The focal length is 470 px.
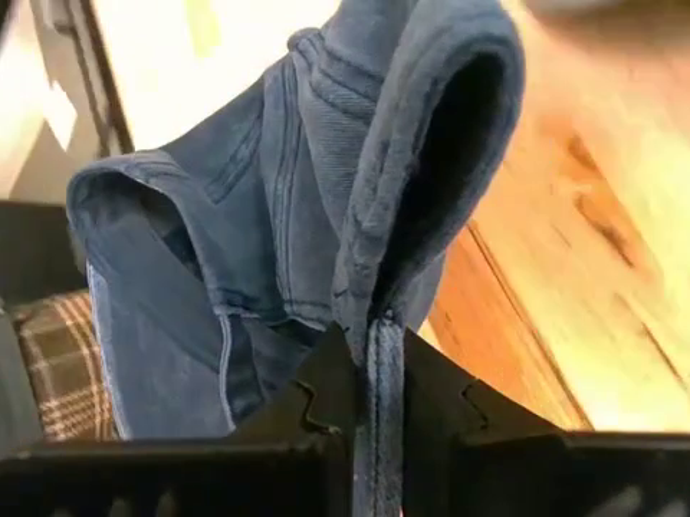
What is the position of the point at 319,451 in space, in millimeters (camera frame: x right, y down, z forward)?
(-2, 15, 36)

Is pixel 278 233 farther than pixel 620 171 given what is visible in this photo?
No

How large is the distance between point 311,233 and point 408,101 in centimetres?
5.7

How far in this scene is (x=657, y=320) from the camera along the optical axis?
16.3 centimetres

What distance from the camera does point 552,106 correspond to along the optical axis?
0.600ft

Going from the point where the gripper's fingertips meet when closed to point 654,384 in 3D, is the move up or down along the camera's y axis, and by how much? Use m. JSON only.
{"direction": "down", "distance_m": 0.025}

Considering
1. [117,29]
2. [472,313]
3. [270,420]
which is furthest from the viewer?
[117,29]

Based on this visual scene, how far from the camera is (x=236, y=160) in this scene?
5.89 inches

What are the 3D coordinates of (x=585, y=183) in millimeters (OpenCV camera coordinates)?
(89, -28, 176)

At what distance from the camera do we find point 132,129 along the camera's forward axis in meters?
0.406

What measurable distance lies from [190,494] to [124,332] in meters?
0.137

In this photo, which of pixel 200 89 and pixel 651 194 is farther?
pixel 200 89

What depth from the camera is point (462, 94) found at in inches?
3.70

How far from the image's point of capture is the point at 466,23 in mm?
82

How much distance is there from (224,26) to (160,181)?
0.231 metres

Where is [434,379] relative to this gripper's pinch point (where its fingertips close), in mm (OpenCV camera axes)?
(8, 1, -35)

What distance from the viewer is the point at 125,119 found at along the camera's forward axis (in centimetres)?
41.5

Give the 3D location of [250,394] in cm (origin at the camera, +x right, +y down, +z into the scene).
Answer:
(-2.9, 4.2, 14.2)

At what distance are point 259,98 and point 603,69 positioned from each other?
0.409 feet

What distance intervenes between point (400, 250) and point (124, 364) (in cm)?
11.2

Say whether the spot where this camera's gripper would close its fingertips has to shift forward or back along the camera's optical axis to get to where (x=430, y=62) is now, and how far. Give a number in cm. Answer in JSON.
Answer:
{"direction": "back", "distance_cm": 2.6}

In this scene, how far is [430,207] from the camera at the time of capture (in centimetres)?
10.1

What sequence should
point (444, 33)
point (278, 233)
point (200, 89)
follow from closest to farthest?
point (444, 33)
point (278, 233)
point (200, 89)

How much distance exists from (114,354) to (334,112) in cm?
11.0

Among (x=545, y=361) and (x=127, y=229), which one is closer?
(x=127, y=229)

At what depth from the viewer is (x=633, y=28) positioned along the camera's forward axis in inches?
6.51

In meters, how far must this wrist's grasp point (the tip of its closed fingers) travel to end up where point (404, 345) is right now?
0.021
